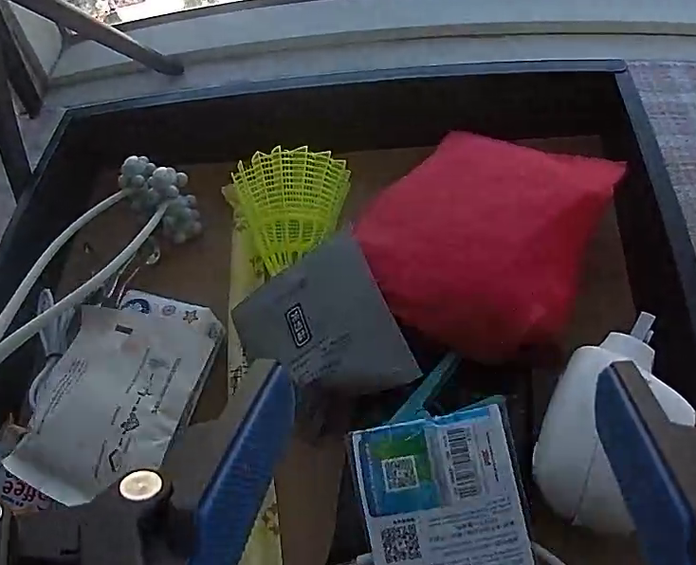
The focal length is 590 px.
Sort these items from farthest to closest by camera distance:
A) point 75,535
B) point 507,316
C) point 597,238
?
point 597,238 > point 507,316 > point 75,535

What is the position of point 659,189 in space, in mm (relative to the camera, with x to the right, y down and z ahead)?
(135, -39, 227)

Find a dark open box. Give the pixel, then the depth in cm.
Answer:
(679, 249), 20.9 cm

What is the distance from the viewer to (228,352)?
10.76 inches

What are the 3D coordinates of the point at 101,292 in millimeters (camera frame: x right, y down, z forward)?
(-131, 8, 291)

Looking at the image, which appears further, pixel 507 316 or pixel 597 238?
pixel 597 238

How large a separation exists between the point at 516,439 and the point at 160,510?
0.553ft

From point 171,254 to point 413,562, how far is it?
0.691 feet

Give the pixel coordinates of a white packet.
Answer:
(119, 401)

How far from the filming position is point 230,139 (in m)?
0.34

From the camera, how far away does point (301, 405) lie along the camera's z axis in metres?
0.24

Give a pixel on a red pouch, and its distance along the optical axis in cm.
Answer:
[489, 240], 22.5 cm

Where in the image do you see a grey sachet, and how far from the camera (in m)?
(328, 320), 0.235 m

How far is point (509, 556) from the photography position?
0.599 feet

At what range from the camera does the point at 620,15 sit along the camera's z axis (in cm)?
34.8

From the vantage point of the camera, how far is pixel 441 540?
0.623 feet

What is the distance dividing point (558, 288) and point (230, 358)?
150 mm

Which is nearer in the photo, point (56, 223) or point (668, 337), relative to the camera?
point (668, 337)

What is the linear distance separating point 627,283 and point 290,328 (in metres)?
0.16

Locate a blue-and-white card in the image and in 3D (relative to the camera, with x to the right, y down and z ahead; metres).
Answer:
(451, 543), at (0.033, 0.093, 0.189)

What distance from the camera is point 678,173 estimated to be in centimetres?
28.4

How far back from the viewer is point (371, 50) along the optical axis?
388 mm

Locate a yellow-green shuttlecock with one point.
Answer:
[295, 207]
